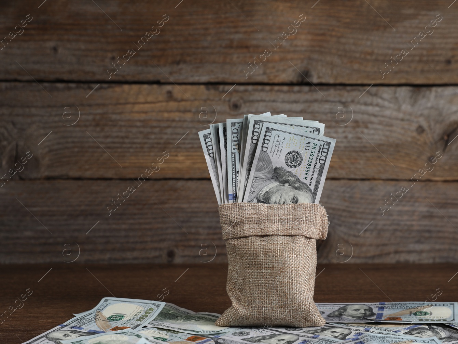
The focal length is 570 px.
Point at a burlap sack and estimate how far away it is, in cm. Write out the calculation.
Position in the image: (272, 263)
Opposite edges: (269, 325), (274, 204)
Apparent size = √((274 - 269)² + (325 - 204)²) = 121 px
Real size ≈ 10.7 cm
Depth = focal length · real size / apparent size = 570 · 10.7 / 121 = 50.4 cm
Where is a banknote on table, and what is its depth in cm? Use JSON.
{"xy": [436, 331], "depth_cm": 51.0}
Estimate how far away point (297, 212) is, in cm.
52.0
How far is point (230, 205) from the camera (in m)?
0.521
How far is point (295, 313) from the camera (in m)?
0.506
